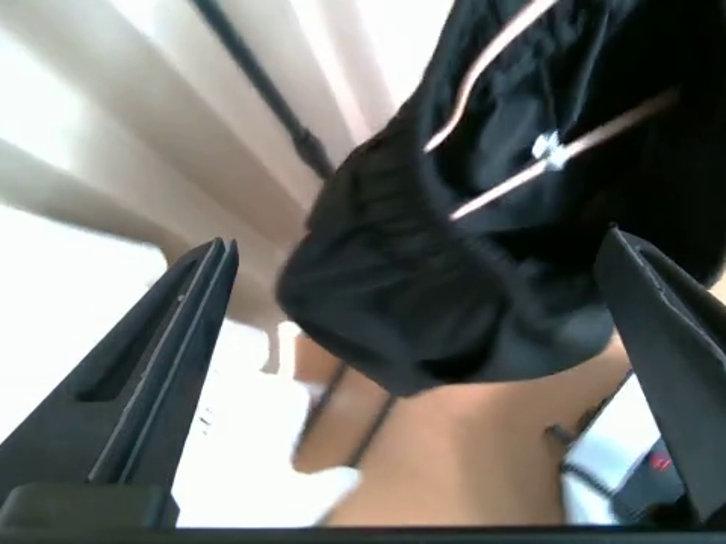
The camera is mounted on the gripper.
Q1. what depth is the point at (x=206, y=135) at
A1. Around 84.6 cm.

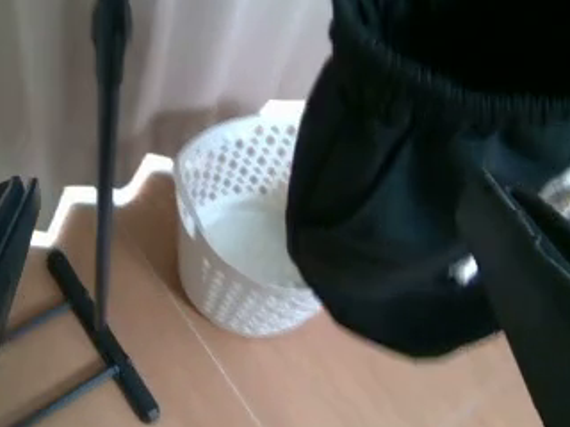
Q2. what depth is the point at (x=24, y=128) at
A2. Around 92.3 cm.

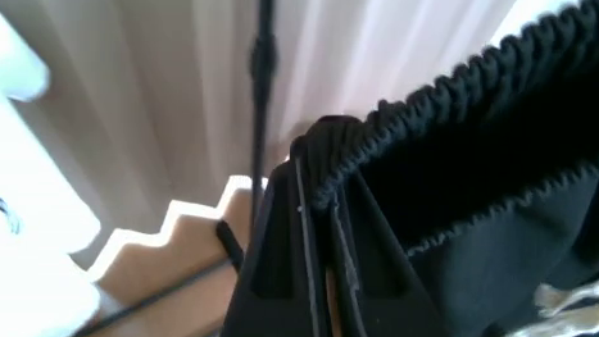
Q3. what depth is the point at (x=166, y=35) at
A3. Around 71.3 cm.

